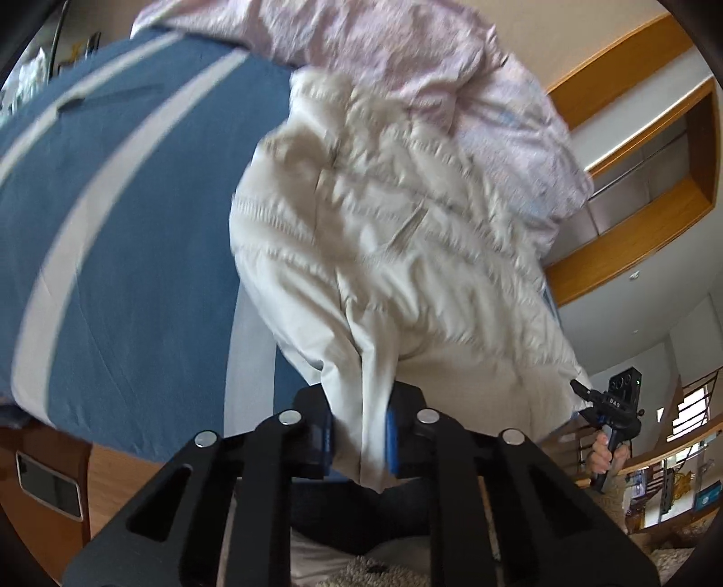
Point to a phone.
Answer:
(49, 486)

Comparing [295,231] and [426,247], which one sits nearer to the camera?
[295,231]

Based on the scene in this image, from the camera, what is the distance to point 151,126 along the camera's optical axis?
15.4 centimetres

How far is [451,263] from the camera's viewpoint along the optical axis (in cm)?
24.0

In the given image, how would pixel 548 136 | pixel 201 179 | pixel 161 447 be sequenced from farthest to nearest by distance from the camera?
pixel 548 136, pixel 201 179, pixel 161 447

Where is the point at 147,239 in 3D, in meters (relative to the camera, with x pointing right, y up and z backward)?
(-0.131, 0.033, -0.131)

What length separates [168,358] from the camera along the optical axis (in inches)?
4.63

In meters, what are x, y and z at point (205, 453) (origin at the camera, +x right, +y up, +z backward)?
(-0.043, -0.044, -0.059)

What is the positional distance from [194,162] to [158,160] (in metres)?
0.030

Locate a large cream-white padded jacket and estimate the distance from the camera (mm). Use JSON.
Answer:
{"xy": [384, 225], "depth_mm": 207}

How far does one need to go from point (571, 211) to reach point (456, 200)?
26.03 inches

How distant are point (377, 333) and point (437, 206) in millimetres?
209

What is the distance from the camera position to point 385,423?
8.7cm

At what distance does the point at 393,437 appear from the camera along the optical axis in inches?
2.93

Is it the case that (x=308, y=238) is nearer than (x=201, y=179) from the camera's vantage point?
Yes

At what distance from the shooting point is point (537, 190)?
1.873 feet

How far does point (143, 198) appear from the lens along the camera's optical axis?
0.447ft

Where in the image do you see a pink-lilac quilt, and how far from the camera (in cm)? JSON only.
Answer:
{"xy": [406, 59], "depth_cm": 34.6}

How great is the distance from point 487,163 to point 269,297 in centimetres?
59.9

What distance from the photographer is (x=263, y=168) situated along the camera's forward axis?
167 millimetres
